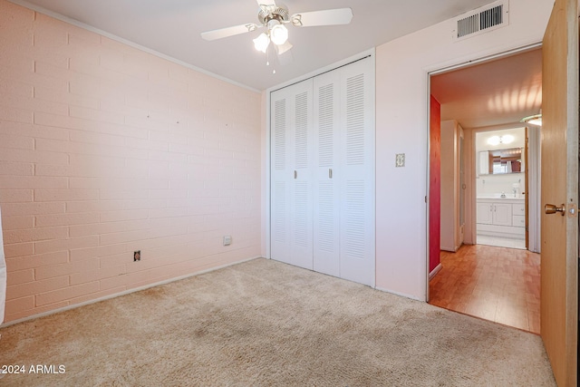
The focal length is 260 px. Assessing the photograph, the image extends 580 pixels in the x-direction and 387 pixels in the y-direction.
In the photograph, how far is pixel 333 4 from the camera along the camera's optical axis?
2.06 m

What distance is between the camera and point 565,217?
1.21m

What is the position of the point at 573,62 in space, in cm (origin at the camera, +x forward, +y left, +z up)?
(119, -131, 61)

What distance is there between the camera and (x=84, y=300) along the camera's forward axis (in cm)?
233

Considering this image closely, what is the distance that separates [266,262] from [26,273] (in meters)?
2.43

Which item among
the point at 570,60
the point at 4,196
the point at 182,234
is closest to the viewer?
the point at 570,60

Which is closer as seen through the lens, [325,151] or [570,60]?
[570,60]

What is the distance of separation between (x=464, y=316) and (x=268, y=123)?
319 centimetres

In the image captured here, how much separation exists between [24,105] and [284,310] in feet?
8.80

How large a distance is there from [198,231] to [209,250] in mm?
307

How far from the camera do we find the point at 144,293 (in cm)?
260

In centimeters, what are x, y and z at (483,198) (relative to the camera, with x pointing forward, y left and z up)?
(618, -464, -13)

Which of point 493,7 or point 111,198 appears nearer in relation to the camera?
point 493,7

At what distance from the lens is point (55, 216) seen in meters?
2.18

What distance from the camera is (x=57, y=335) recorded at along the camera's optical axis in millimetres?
1846

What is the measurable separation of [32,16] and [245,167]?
2.41 m

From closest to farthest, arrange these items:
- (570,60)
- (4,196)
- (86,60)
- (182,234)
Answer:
1. (570,60)
2. (4,196)
3. (86,60)
4. (182,234)

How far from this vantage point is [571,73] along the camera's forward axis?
3.94ft

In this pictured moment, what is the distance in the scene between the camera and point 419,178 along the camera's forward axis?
94.8 inches

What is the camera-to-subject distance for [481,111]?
4117mm

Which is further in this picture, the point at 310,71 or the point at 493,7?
the point at 310,71

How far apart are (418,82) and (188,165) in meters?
2.60

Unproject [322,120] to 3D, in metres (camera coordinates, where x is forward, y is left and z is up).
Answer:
(3.19, -0.40, 0.91)
